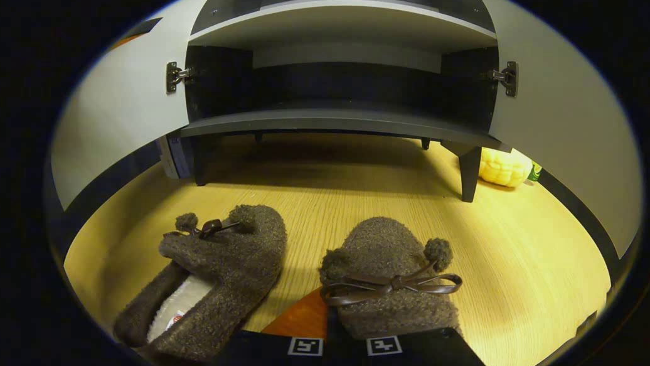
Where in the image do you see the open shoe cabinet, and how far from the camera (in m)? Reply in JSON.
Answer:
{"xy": [335, 120], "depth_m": 0.221}

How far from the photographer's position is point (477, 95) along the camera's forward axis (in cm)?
22.4

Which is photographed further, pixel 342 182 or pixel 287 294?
pixel 342 182

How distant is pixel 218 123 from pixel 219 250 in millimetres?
205

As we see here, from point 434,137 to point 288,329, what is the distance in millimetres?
251

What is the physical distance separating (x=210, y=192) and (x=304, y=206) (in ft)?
0.598

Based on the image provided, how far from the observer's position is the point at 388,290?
0.309ft

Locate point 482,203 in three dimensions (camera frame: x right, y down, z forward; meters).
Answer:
(0.271, 0.034, 0.265)

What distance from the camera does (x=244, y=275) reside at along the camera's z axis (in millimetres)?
122

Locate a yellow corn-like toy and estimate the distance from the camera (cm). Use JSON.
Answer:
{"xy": [505, 166], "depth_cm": 27.2}

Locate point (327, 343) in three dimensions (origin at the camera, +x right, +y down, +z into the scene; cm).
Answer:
(-0.1, 7.9, 6.0)

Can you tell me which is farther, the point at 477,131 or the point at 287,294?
the point at 477,131

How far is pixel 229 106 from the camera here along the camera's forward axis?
38.1cm

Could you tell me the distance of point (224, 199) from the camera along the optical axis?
0.295 metres

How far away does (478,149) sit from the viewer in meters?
0.232

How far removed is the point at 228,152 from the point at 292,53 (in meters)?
0.342

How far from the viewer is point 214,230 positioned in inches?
4.75

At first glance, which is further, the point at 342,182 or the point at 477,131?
the point at 342,182

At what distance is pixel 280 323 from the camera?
0.081m
